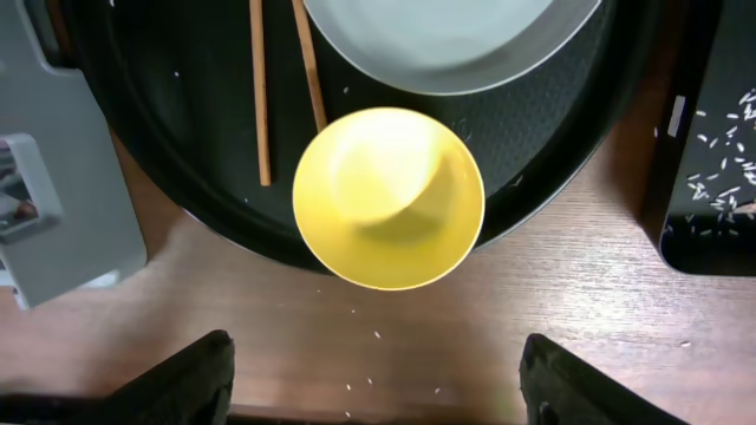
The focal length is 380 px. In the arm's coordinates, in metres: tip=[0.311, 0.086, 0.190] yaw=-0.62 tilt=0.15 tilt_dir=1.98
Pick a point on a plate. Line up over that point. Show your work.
Plate: at (449, 41)
Spot straight below the gripper: (410, 169)
Error right in the picture ≈ 0.022 m
Error up in the picture ≈ 0.083 m
Picture right, in the arm's axes = (cos(yaw), sin(yaw)) = (cos(-0.62), sin(-0.62)) = (0.814, -0.581)
Picture up, in the arm's axes = (-sin(yaw), cos(yaw)) = (0.581, 0.814)
Move = error right · picture right + error up · picture up = 0.022 · (0.814, -0.581) + 0.083 · (0.581, 0.814) = (0.066, 0.055) m
Goal = tip + move = (0.311, 0.086) + (0.066, 0.055) = (0.377, 0.141) m
Length of the move = √(0.066² + 0.055²) = 0.086 m
Lined up to begin with (within 0.02 m)? 0.086 ≥ 0.02, so no
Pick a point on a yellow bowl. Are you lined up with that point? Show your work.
Yellow bowl: at (389, 196)
Spot straight below the gripper: (410, 169)
Error right in the picture ≈ -0.015 m
Error up in the picture ≈ -0.020 m
Picture right, in the arm's axes = (cos(yaw), sin(yaw)) = (cos(-0.62), sin(-0.62)) = (0.814, -0.581)
Picture up, in the arm's axes = (-sin(yaw), cos(yaw)) = (0.581, 0.814)
Move = error right · picture right + error up · picture up = -0.015 · (0.814, -0.581) + (-0.020) · (0.581, 0.814) = (-0.024, -0.008) m
Goal = tip + move = (0.311, 0.086) + (-0.024, -0.008) = (0.287, 0.078) m
Length of the move = √((-0.024)² + (-0.008)²) = 0.025 m
Lined up (within 0.02 m)? 0.025 ≥ 0.02, so no
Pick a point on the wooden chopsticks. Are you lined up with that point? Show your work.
Wooden chopsticks: at (258, 95)
Spot straight below the gripper: (410, 169)
Error right in the picture ≈ -0.106 m
Error up in the picture ≈ 0.051 m
Picture right, in the arm's axes = (cos(yaw), sin(yaw)) = (cos(-0.62), sin(-0.62)) = (0.814, -0.581)
Picture up, in the arm's axes = (-sin(yaw), cos(yaw)) = (0.581, 0.814)
Move = error right · picture right + error up · picture up = -0.106 · (0.814, -0.581) + 0.051 · (0.581, 0.814) = (-0.057, 0.103) m
Goal = tip + move = (0.311, 0.086) + (-0.057, 0.103) = (0.254, 0.189) m
Length of the move = √((-0.057)² + 0.103²) = 0.118 m
Lined up (within 0.02 m)? 0.118 ≥ 0.02, so no
